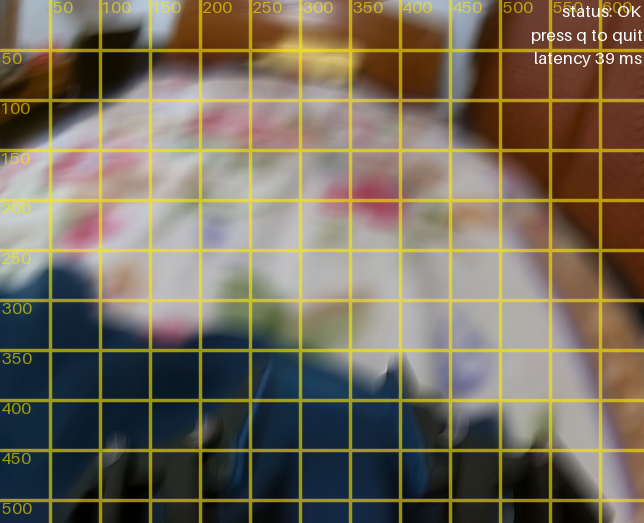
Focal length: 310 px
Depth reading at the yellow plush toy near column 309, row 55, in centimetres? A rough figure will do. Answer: Looks like 113 centimeters.
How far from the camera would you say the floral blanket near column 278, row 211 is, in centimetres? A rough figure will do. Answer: About 37 centimeters from the camera.
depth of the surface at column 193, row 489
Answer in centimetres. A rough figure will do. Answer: About 5 centimeters from the camera.
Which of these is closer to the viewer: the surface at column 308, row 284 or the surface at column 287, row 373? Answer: The surface at column 287, row 373 is in front.
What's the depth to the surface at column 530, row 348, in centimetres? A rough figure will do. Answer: That's 24 centimeters.
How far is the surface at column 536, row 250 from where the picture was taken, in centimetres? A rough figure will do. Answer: 34 centimeters from the camera.
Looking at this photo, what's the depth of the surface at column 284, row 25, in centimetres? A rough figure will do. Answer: Maybe 120 centimeters.
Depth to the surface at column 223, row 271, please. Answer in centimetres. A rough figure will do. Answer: 28 centimeters or so.
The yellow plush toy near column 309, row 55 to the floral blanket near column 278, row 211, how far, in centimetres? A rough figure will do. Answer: They're about 111 centimeters apart.
